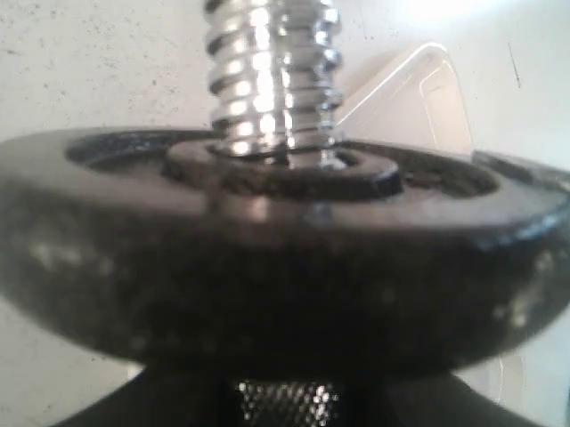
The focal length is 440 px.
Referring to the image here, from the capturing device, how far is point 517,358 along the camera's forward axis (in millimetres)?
319

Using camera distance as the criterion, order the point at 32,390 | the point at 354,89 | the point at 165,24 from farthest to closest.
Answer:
1. the point at 354,89
2. the point at 165,24
3. the point at 32,390

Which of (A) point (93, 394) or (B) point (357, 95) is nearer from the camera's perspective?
(A) point (93, 394)

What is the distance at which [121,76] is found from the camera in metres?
0.11

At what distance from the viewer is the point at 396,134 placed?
7.88 inches

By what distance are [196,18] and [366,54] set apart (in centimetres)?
8.1

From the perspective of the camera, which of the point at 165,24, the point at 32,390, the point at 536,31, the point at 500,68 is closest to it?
the point at 32,390

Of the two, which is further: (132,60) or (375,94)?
(375,94)

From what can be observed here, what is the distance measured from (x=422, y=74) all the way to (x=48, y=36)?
17.2 centimetres

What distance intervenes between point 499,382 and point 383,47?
0.778 feet

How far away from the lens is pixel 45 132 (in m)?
0.09

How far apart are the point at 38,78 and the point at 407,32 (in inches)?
6.38

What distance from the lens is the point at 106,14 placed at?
104 mm

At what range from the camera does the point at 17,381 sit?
0.293 feet

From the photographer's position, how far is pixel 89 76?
0.330 ft

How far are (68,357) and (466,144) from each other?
0.757 feet

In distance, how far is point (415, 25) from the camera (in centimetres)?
20.9

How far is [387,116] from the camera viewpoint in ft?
0.64

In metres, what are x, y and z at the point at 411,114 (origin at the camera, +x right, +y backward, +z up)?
(0.061, -0.209, 0.038)

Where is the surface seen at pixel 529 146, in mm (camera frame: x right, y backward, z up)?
(188, -338, 36)

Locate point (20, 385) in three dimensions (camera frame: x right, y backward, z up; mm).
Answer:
(-53, -90, -39)

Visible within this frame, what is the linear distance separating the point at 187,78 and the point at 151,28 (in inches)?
0.59

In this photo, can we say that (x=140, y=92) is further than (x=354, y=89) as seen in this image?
No
